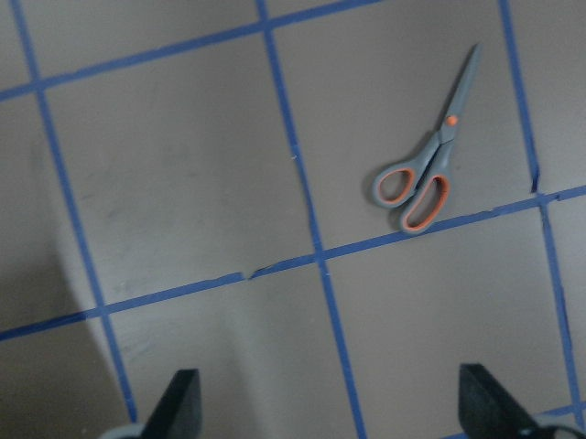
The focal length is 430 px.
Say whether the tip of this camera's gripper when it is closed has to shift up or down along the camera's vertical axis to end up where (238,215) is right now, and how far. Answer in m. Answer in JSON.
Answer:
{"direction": "up", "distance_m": 0.064}

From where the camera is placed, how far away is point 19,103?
0.424m

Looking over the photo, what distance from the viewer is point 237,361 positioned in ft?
1.501

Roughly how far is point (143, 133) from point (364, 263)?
0.263m

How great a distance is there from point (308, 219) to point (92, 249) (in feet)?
0.740

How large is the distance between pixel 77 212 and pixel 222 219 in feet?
0.491

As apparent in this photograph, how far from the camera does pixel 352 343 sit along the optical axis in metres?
0.457

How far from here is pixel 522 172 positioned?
0.438 m

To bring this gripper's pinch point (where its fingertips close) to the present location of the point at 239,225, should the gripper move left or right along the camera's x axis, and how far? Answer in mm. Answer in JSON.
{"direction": "left", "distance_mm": 69}

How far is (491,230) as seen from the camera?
0.445m

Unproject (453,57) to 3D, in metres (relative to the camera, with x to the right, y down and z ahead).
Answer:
(0.159, -0.164, 0.424)

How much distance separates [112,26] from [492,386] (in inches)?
17.56

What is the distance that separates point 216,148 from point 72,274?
7.93 inches

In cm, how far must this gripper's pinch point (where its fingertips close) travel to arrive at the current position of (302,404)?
33.6

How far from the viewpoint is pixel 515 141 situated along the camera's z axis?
0.434 m

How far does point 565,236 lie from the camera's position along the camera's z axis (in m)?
0.446

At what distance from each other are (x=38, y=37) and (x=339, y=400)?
1.591 feet

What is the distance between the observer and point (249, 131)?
16.92 inches

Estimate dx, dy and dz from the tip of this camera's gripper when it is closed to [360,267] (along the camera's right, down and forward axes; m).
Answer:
(0.057, -0.009, 0.287)

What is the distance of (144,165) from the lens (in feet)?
1.419

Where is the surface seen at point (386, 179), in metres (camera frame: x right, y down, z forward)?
(0.095, -0.043, 0.438)

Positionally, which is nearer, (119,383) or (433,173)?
(433,173)

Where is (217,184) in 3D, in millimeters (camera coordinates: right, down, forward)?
(-79, -38, 435)

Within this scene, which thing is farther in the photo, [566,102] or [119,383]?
[119,383]

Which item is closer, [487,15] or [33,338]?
[487,15]
